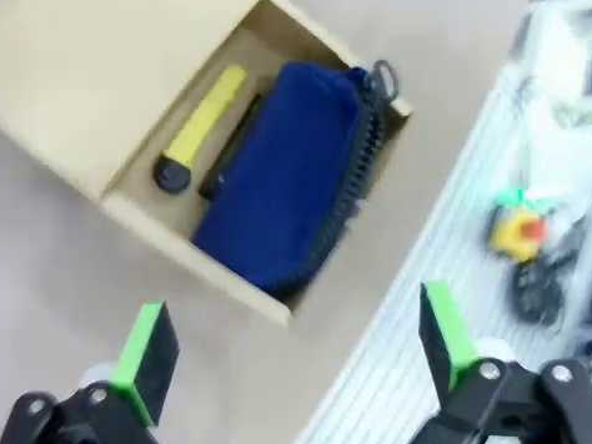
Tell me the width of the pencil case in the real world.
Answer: 11.2cm.
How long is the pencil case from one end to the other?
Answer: 20.7cm.
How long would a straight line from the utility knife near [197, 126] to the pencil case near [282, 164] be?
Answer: 9.7cm.
